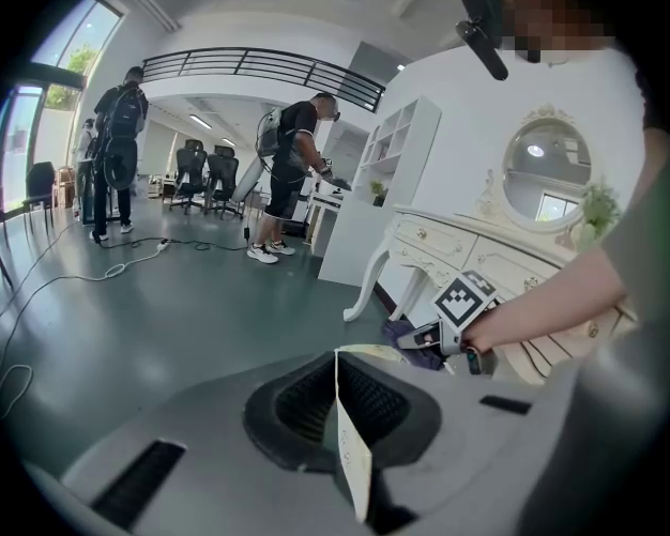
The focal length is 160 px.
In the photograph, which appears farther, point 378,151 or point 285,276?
point 378,151

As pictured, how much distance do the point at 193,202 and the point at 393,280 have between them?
10.924ft

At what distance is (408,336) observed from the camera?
0.273 m

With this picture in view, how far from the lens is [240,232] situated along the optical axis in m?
1.926

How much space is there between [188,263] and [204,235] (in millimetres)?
701

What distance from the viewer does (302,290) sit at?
1206 millimetres

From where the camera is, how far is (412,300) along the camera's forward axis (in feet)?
3.620

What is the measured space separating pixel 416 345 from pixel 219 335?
781 mm

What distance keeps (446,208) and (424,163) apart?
1.852 feet

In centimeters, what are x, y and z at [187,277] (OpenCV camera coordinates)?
(-96.9, 6.1, 84.0)

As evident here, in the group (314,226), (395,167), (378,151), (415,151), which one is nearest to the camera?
(415,151)

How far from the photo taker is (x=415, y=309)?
3.501 feet

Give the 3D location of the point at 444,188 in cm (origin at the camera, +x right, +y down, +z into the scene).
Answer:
(79.6, -57.7, 97.5)

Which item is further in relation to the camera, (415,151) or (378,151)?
(378,151)

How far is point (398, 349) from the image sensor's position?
0.980ft

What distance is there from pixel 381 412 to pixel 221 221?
2797mm

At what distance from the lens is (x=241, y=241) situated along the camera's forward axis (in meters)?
1.683

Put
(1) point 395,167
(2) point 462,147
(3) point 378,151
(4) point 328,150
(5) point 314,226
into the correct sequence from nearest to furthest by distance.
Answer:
(2) point 462,147
(1) point 395,167
(3) point 378,151
(5) point 314,226
(4) point 328,150

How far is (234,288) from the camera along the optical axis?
94.8cm

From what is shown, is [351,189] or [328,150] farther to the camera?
[328,150]

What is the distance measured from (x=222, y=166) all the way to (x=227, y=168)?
0.088 metres

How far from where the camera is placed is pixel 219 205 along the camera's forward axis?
2515 mm

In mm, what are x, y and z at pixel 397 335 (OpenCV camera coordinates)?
(131, 141, 311)
